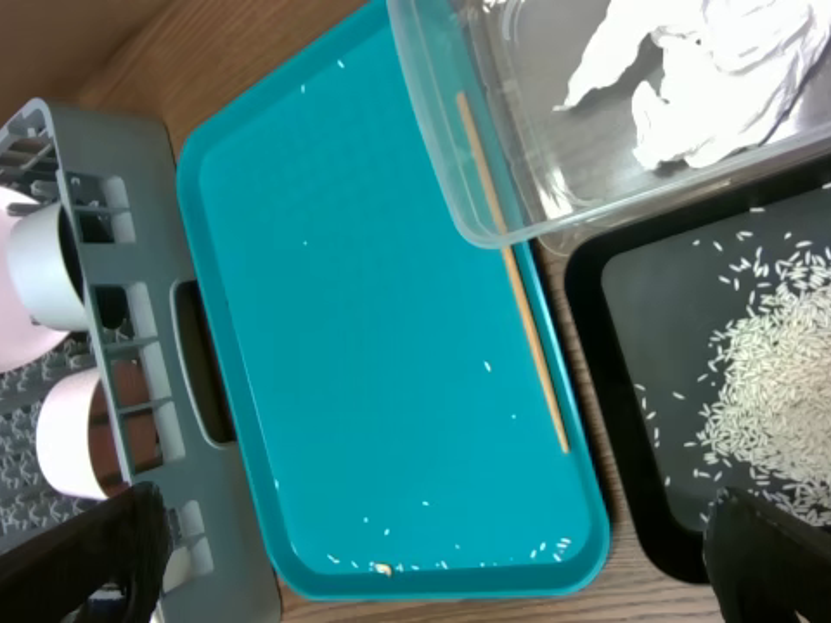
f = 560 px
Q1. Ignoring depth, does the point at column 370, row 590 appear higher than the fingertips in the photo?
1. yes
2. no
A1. 2

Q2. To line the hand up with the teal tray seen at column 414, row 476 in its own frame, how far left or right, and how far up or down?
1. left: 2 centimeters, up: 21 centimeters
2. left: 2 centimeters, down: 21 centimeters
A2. 2

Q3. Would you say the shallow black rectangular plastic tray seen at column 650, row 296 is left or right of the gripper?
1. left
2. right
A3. 2

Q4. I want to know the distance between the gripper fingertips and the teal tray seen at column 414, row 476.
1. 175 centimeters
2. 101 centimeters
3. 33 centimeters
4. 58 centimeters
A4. 3

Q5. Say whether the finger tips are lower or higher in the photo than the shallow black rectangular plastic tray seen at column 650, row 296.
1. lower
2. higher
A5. 1

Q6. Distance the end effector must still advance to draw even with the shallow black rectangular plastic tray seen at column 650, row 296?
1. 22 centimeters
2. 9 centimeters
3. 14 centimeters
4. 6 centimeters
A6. 1

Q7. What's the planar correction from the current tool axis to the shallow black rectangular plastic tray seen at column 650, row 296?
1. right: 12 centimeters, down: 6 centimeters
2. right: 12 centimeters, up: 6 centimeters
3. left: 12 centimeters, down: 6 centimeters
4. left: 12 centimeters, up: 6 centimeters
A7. 1

